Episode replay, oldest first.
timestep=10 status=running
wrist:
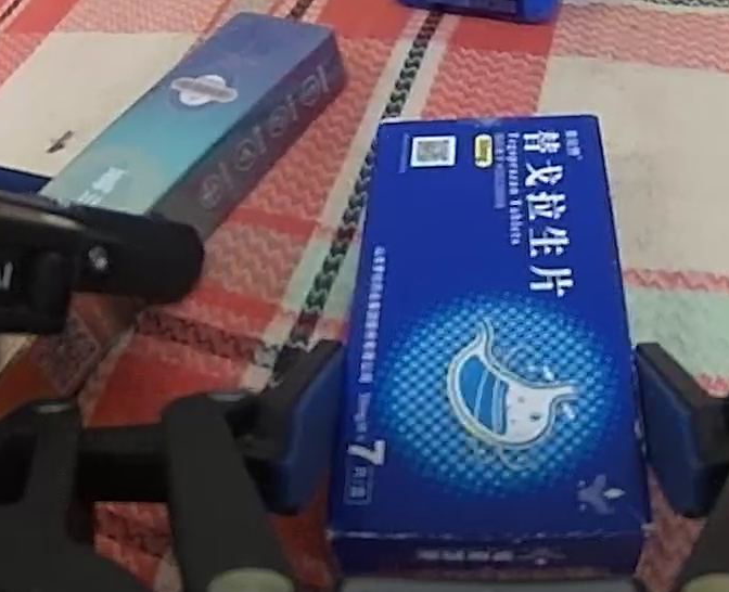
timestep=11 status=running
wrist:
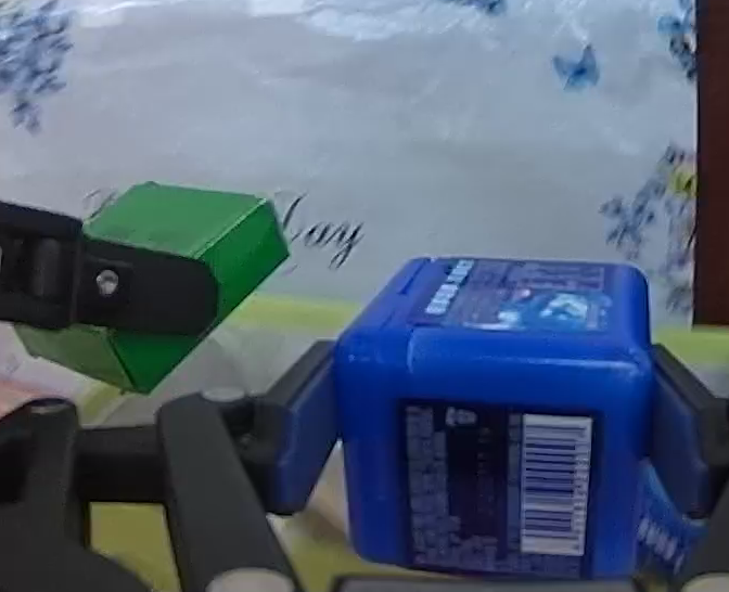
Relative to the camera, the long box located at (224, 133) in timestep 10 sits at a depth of 20.2 cm.
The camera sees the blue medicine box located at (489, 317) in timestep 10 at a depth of 14.1 cm.
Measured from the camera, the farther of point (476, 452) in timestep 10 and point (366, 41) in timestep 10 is point (366, 41) in timestep 10.
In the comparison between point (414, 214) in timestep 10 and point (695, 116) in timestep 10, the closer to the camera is point (414, 214) in timestep 10.
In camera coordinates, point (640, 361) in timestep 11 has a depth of 11.1 cm.
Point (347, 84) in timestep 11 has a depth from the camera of 35.2 cm.
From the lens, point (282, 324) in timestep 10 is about 18.8 cm away.
